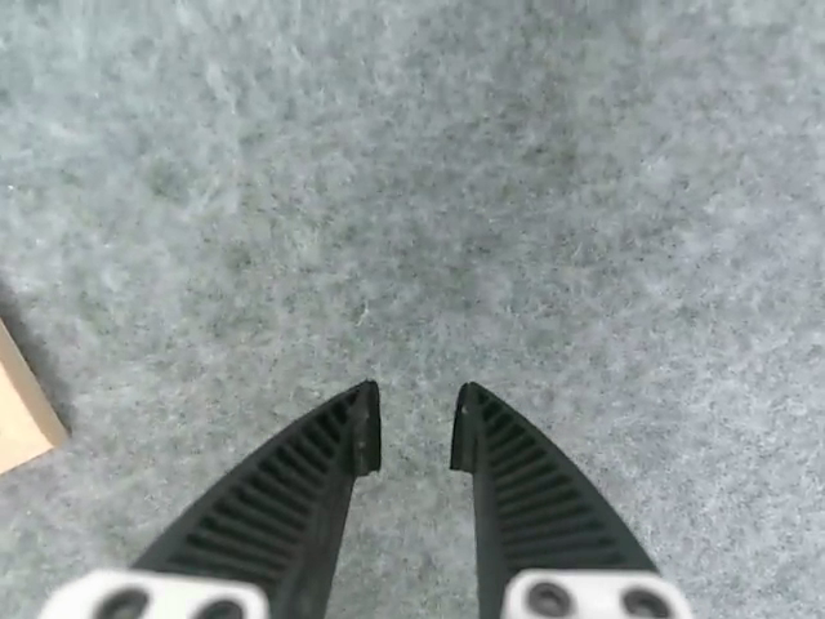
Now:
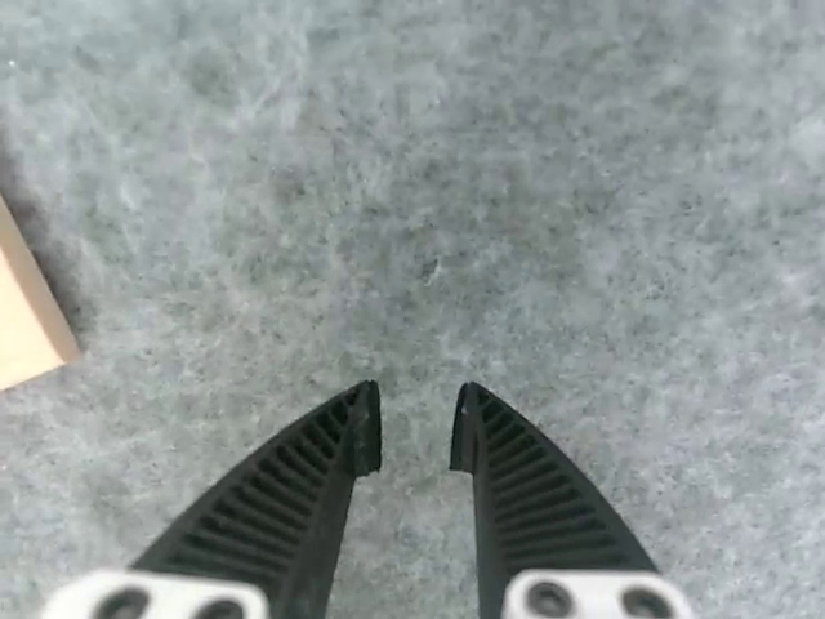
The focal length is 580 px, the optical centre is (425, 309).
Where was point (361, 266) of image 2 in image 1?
[303, 315]
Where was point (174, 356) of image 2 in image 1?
[159, 405]
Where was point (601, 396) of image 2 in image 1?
[515, 401]
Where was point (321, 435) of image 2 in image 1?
on the gripper
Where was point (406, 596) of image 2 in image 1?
[373, 589]
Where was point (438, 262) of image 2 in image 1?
[366, 305]
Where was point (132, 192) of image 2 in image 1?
[113, 277]
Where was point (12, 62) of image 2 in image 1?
[11, 186]
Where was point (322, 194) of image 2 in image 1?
[266, 261]
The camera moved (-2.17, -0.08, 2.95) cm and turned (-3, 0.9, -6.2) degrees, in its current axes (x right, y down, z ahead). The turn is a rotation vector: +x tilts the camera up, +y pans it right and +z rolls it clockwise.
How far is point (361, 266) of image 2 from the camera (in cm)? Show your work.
In image 1: (303, 315)
Lens distortion: small
With the camera's turn undone = (303, 315) rotated by (3, -0.9, 6.2) degrees = (295, 271)
Parallax in x = 295 - 361 = -66 px
Pixels from centre = 295 - 425 = -130 px
Depth = (focal length × move right - pixels from centre × move ahead) / parallax = (580 × (-2.17) - (-130) × 2.95) / (-66) = (-1258.6 - (-383.5)) / (-66) = -875.1 / (-66) = 13.3 cm
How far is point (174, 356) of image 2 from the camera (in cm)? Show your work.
In image 1: (159, 405)
Lens distortion: small
With the camera's turn undone = (159, 405) rotated by (3, -0.9, 6.2) degrees = (142, 345)
Parallax in x = 142 - 174 = -32 px
Pixels from centre = 142 - 425 = -283 px
Depth = (focal length × move right - pixels from centre × move ahead) / parallax = (580 × (-2.17) - (-283) × 2.95) / (-32) = (-1258.6 - (-834.85)) / (-32) = -423.75 / (-32) = 13.2 cm
